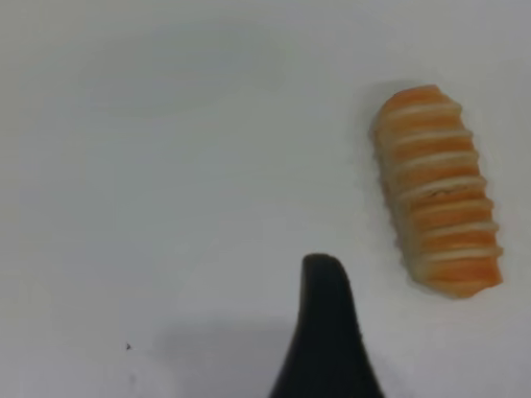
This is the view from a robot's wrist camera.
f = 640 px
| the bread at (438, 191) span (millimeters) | 146 |
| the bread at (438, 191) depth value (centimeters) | 42.4 |
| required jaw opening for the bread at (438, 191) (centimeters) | 6.5 |
